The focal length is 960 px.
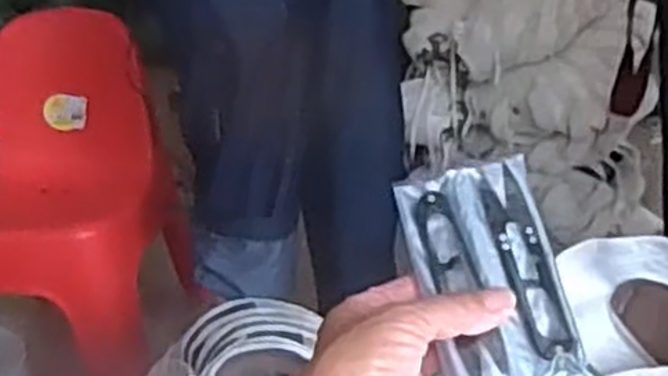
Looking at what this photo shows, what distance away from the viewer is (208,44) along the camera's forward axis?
1.174 meters

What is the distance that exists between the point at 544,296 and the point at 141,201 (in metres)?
1.298

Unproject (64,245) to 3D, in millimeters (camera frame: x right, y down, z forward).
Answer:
(-445, 95, 1563)

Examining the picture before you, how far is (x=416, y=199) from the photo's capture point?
493 millimetres

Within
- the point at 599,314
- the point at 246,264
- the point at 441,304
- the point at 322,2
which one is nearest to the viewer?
the point at 441,304

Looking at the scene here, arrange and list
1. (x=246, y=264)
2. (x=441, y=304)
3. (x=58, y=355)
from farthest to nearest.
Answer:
(x=58, y=355)
(x=246, y=264)
(x=441, y=304)

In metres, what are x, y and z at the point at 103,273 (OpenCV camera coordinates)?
(-0.376, 0.138, 1.544)

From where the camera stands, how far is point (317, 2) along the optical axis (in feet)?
4.093

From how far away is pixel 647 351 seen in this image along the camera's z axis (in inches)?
38.42

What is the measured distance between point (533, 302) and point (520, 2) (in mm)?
1300

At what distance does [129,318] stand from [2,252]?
0.242m

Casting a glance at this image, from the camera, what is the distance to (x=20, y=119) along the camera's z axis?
1.717m

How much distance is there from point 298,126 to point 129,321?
1.646ft

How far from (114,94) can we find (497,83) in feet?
2.271

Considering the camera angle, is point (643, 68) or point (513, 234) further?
point (643, 68)

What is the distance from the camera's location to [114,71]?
68.08 inches

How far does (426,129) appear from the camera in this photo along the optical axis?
6.143 ft

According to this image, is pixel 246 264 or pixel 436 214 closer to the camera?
pixel 436 214

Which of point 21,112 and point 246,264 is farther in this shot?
point 21,112

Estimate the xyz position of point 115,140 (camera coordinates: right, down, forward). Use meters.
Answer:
(-0.396, -0.087, 1.727)

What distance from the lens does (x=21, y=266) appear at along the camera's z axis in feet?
5.172

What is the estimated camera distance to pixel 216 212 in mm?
1354

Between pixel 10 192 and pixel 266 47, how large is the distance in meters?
0.714
